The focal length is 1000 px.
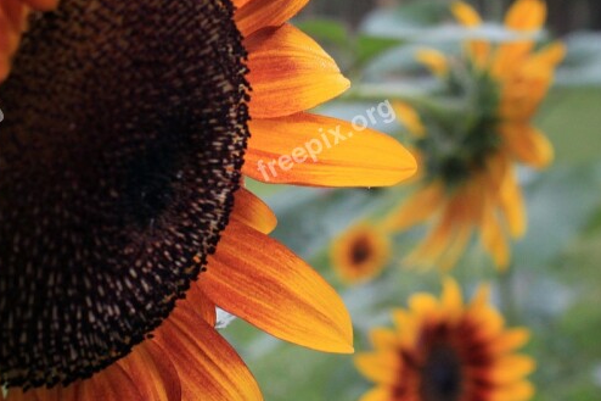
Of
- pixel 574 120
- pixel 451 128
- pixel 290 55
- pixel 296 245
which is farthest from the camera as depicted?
pixel 574 120

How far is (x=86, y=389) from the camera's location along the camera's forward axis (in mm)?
241

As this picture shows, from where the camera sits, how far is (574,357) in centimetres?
95

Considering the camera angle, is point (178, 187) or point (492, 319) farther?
point (492, 319)

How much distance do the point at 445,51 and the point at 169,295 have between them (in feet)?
0.97

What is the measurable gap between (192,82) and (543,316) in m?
0.73

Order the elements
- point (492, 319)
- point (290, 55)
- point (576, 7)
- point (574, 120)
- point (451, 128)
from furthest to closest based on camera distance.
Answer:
point (576, 7)
point (574, 120)
point (492, 319)
point (451, 128)
point (290, 55)

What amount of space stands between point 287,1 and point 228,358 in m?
0.09

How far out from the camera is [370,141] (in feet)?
0.83

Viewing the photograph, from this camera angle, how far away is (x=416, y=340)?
0.66 m

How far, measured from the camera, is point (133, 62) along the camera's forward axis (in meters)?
0.23

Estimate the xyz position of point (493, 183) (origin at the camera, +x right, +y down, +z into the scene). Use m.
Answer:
(0.11, -0.01, 0.58)

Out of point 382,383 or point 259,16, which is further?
point 382,383

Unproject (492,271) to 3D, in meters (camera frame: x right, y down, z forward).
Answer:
(0.17, 0.06, 0.88)

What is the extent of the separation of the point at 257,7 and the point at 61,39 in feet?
0.17

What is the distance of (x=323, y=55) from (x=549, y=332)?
728 millimetres

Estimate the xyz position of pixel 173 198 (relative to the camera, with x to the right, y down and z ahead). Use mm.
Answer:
(-32, -1, 256)

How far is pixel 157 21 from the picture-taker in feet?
0.77

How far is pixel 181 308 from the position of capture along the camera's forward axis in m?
0.25

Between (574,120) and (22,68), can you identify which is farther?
(574,120)

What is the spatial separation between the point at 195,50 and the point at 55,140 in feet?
0.13

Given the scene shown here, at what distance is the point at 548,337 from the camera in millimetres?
917

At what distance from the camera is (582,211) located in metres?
0.77
